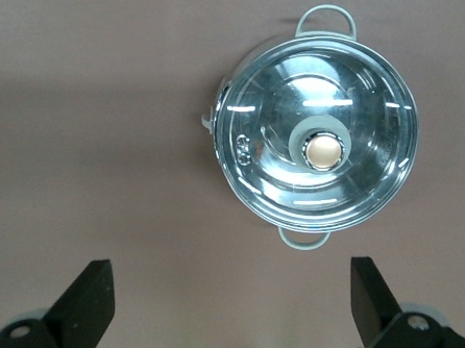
how far do the fingers have to go forward to get to the pot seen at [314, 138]
(in cm) Round it. Digits only.

28

How far does the pot sit to either side of the jaws in cm? Round it.

right by 7

